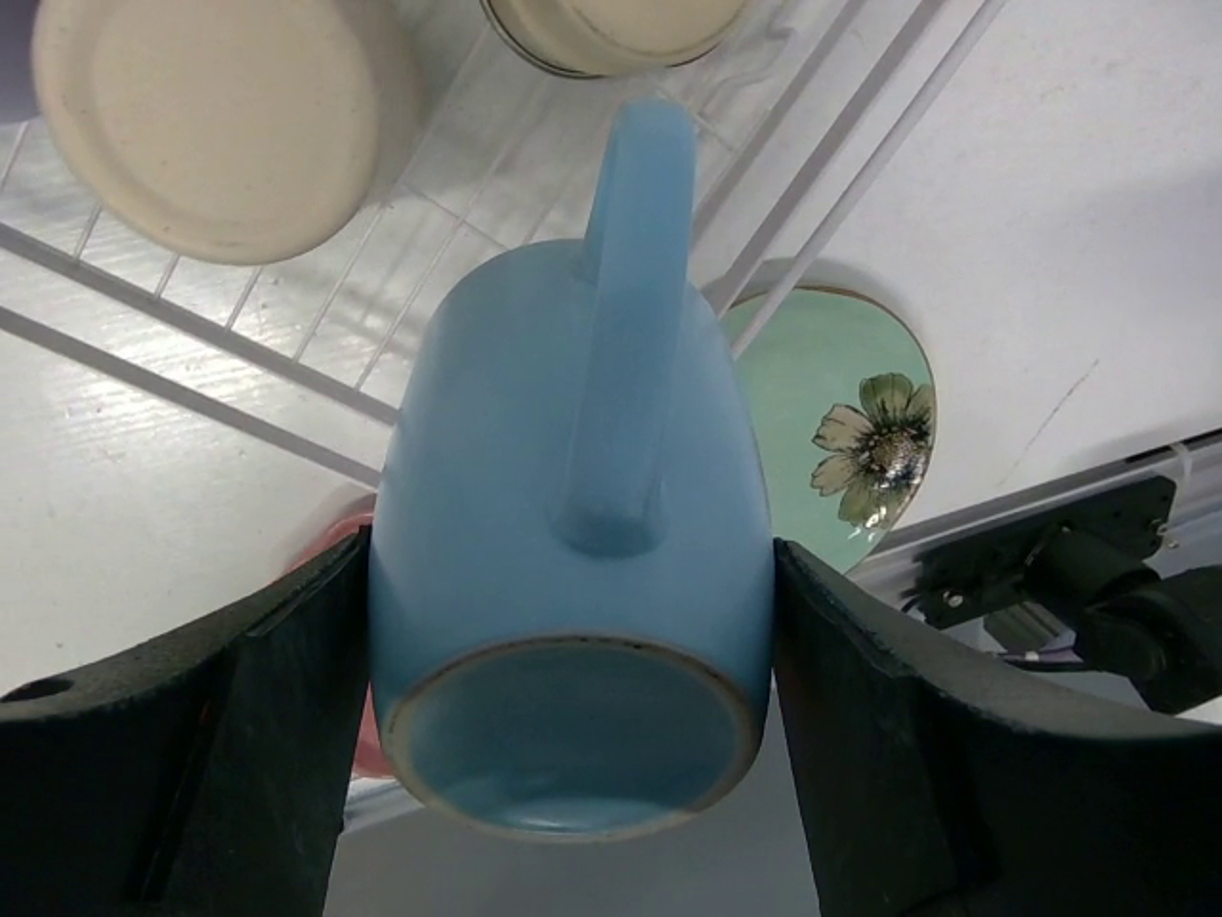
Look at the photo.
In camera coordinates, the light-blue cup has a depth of 10.0cm.
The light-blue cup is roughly 6.4cm across.
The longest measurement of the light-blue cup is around 11.2cm.
